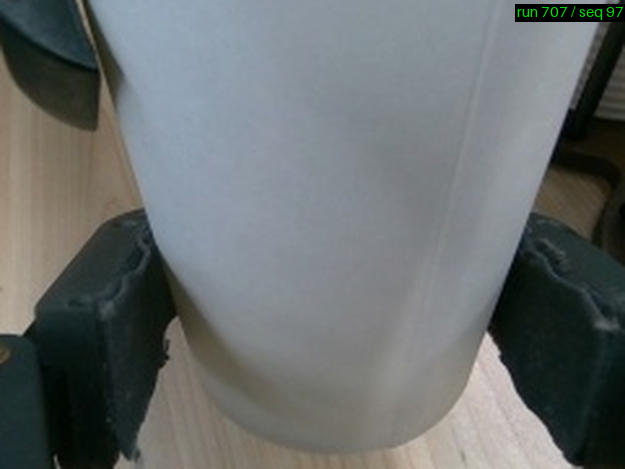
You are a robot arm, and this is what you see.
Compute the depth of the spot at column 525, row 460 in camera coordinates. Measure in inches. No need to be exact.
7

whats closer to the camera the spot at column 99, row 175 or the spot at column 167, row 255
spot at column 167, row 255

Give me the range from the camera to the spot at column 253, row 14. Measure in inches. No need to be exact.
2

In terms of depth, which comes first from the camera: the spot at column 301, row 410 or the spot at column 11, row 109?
spot at column 301, row 410

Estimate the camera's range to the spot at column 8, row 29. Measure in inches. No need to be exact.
3

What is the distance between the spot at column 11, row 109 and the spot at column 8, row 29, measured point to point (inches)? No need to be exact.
10

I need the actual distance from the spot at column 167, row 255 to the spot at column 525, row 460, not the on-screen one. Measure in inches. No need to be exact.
5

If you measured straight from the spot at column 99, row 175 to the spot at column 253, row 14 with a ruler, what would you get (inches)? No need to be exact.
9

